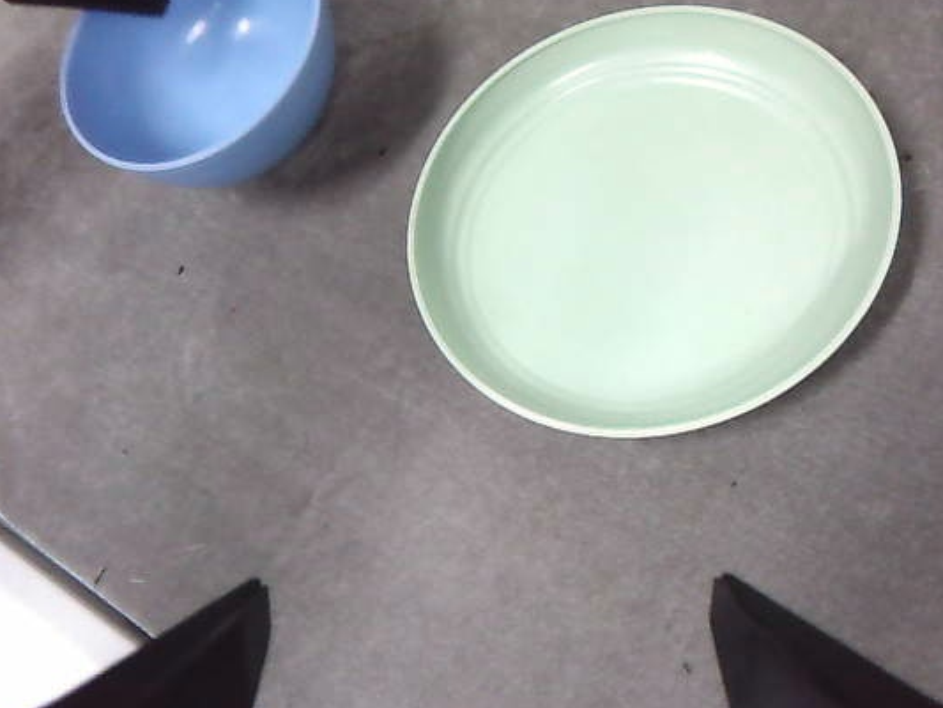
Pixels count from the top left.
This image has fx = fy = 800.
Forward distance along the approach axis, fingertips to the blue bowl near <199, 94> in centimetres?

36.7 centimeters.

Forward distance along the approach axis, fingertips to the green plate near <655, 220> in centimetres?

26.0 centimeters.

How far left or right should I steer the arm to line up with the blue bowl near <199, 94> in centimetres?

15.9 centimeters left.

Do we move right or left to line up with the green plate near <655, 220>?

Right.

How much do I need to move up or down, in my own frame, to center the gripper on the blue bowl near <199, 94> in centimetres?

7.5 centimeters up.

